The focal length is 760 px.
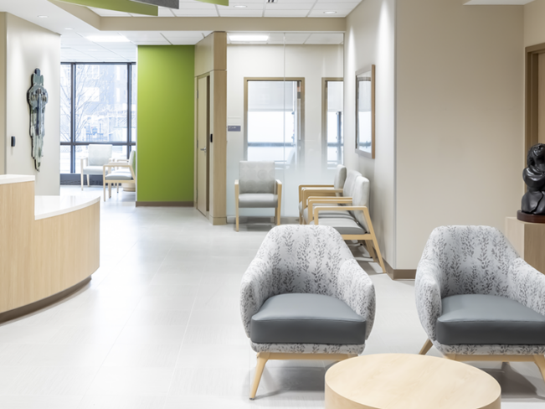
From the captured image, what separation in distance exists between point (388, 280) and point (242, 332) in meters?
2.50

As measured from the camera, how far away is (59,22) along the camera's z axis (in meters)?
10.3

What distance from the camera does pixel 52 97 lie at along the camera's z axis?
11.2 m

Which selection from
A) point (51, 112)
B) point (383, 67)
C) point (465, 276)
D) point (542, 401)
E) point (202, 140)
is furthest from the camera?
point (202, 140)

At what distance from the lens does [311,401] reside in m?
4.10

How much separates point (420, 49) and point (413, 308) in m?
2.60

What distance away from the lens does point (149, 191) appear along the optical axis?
14.2 metres

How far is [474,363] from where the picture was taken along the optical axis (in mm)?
4835

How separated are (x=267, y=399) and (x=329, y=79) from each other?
26.4 ft

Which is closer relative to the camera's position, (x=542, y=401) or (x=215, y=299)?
(x=542, y=401)

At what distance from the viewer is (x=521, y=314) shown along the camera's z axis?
13.7 ft

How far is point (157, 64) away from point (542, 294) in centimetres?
1065

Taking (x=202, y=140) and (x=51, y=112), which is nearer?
(x=51, y=112)

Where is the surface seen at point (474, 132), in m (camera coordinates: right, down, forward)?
(1.99, -0.71, 7.48)

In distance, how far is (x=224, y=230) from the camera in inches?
445

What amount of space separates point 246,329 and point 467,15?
453 cm

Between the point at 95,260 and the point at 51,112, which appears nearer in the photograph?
the point at 95,260

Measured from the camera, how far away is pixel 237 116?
38.7 ft

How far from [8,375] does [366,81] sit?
5.86 m

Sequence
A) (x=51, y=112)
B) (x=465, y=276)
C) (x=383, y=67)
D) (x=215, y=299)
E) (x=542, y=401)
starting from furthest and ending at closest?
1. (x=51, y=112)
2. (x=383, y=67)
3. (x=215, y=299)
4. (x=465, y=276)
5. (x=542, y=401)

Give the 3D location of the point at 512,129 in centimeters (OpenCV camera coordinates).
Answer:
(236, -74, 747)

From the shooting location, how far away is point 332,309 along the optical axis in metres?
4.28

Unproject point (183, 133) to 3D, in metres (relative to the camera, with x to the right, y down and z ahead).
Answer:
(-1.64, -1.30, 14.08)
